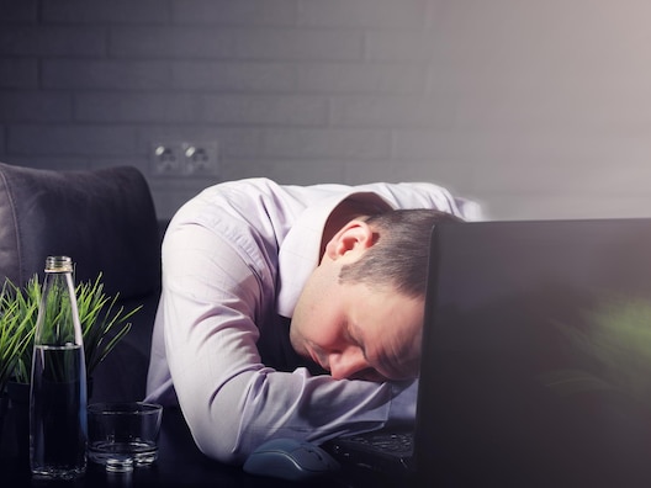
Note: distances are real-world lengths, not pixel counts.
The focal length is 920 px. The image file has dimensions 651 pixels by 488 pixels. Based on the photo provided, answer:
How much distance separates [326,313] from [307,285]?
50mm

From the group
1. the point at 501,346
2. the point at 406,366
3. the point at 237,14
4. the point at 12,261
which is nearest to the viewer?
the point at 501,346

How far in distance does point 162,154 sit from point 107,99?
0.24m

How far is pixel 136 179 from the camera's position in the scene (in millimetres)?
2179

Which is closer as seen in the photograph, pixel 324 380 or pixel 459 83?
pixel 324 380

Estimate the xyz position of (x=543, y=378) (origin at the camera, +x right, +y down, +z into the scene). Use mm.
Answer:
(166, 103, 701)

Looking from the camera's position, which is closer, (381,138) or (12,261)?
(12,261)

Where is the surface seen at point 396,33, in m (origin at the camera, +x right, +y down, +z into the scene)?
(0.22, -0.66, 2.91)

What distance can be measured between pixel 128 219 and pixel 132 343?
0.31 metres

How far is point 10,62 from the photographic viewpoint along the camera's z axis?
291cm

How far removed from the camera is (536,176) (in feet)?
9.59

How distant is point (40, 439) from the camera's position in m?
0.92

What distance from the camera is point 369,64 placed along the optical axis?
292 cm

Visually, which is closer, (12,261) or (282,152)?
(12,261)

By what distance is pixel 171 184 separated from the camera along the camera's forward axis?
292 cm

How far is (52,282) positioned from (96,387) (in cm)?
83

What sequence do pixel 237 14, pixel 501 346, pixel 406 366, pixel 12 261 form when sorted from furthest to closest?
pixel 237 14, pixel 12 261, pixel 406 366, pixel 501 346

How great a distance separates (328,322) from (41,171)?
994 mm

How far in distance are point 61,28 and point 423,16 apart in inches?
44.9

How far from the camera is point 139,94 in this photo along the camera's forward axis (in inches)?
115

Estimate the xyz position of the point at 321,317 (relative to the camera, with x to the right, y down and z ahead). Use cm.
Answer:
(-1, 9, 119)

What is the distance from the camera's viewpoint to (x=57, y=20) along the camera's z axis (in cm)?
290

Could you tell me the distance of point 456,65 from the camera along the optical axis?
2912mm
